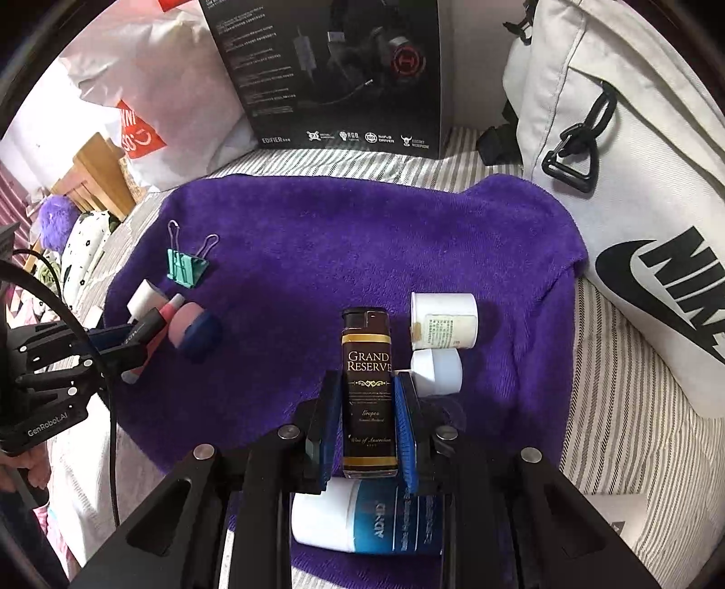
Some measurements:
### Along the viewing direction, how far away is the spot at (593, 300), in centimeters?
14.9 cm

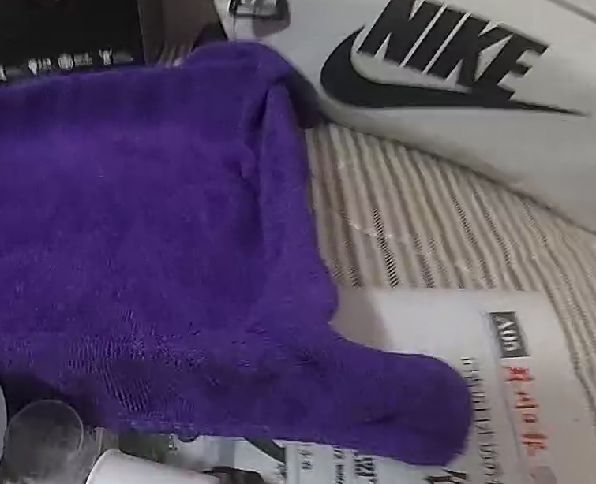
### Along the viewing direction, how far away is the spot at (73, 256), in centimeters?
19.4 cm

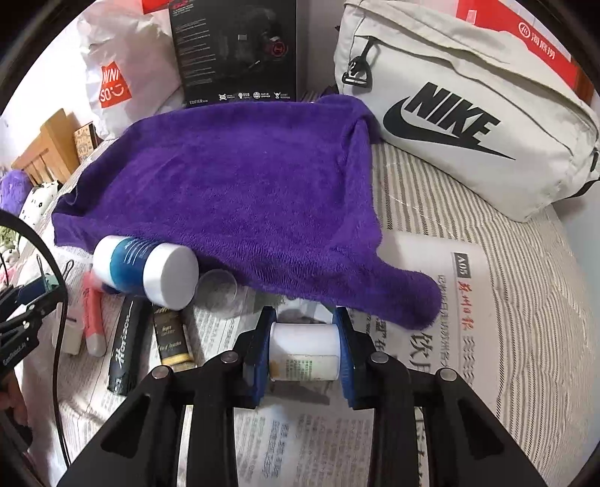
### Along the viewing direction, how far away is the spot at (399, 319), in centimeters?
12.3 cm

